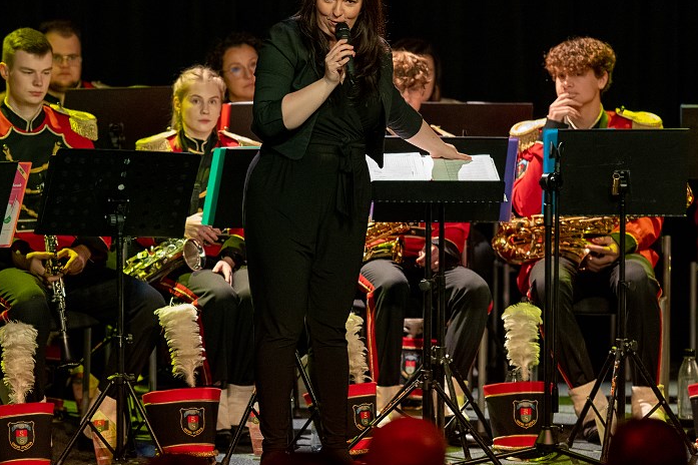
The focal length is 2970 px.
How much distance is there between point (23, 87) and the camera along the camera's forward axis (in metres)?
12.1

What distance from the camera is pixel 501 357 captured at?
14635 mm

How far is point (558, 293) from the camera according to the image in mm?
11796

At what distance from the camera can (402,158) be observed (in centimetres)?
1035

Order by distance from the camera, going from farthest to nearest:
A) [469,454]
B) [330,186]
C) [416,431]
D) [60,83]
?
[60,83], [469,454], [330,186], [416,431]

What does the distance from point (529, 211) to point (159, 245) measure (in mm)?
1608

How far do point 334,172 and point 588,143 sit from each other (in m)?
1.70

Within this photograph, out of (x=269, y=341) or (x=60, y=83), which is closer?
(x=269, y=341)

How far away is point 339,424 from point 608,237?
10.4 ft

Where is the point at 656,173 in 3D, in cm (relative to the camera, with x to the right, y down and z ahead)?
(110, -21, 1070)

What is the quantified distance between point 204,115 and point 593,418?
2.07 metres

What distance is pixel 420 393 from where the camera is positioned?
13.2 meters

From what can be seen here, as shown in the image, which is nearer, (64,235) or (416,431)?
(416,431)

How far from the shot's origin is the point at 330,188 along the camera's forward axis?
9127 millimetres

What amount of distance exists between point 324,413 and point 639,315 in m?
2.83

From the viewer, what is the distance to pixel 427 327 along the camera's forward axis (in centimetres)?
1060

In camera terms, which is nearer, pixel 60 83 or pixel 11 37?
pixel 11 37

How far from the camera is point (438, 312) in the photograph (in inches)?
422

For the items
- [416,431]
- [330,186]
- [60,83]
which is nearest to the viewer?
[416,431]

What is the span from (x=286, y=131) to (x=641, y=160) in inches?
83.3

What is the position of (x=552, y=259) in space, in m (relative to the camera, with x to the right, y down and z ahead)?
(0.78, 0.10, 11.37)

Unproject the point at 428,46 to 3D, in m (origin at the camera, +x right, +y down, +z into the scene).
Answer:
(0.41, -0.95, 15.25)

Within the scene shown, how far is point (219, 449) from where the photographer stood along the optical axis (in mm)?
11805
